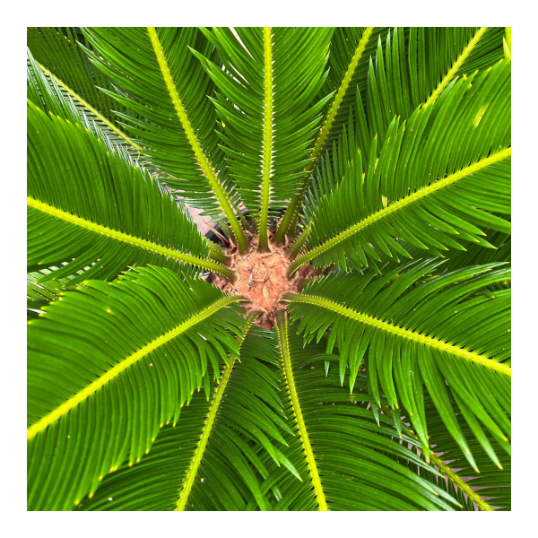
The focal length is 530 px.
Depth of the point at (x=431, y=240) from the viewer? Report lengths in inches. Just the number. 22.6
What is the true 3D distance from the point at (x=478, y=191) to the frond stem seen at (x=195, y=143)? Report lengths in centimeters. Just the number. 35.4
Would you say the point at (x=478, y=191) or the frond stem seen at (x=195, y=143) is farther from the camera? frond stem seen at (x=195, y=143)
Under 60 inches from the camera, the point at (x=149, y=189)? Yes
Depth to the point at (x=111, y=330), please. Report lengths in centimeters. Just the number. 52.3
